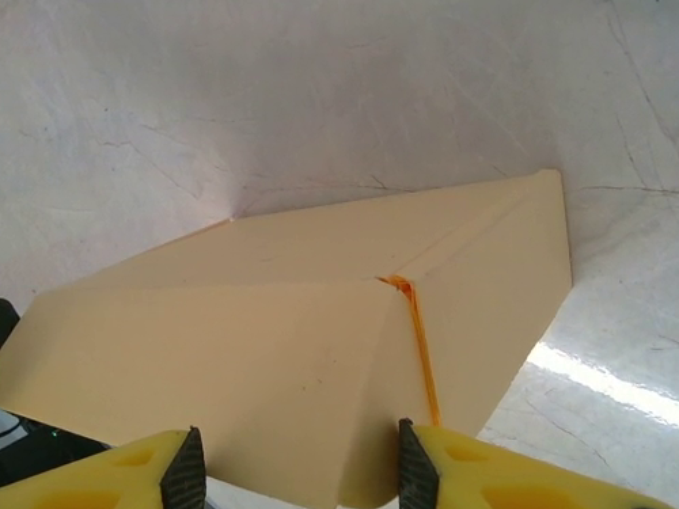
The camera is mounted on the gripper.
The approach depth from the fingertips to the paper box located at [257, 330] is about 2 centimeters.
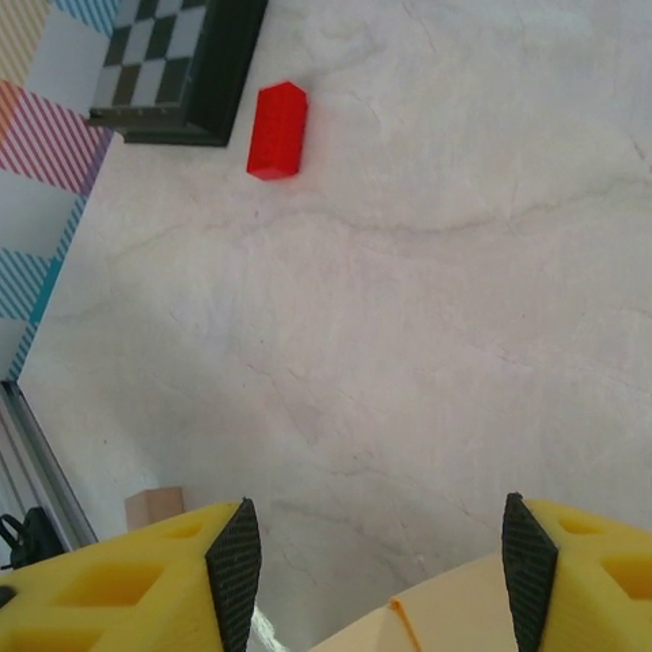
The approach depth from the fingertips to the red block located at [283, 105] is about 33 centimeters.
